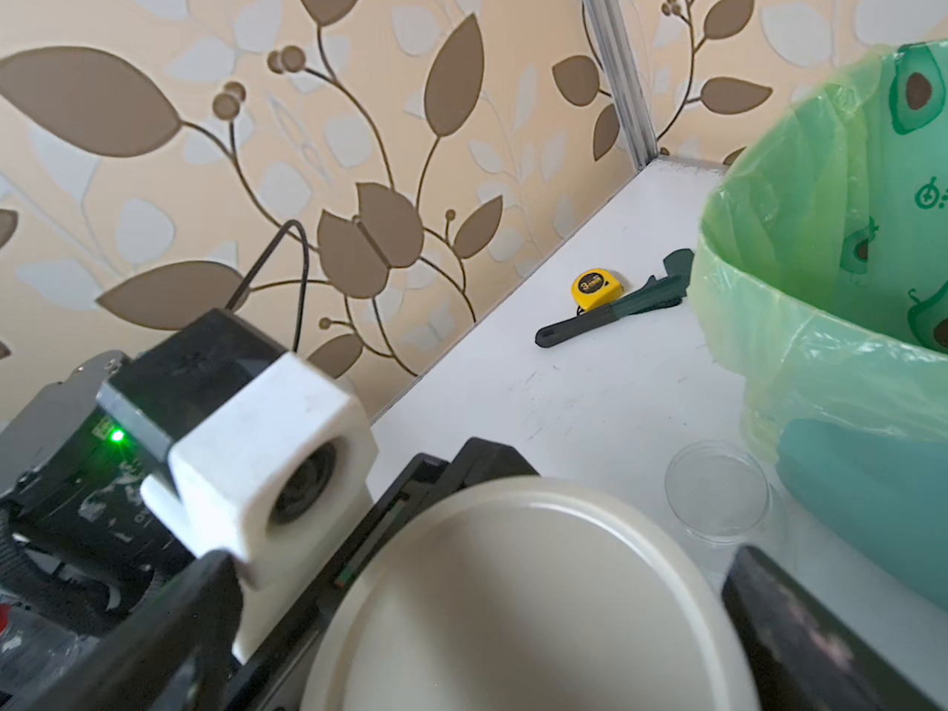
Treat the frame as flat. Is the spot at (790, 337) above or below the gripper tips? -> above
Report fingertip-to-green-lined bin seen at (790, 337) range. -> ~19.0 centimetres
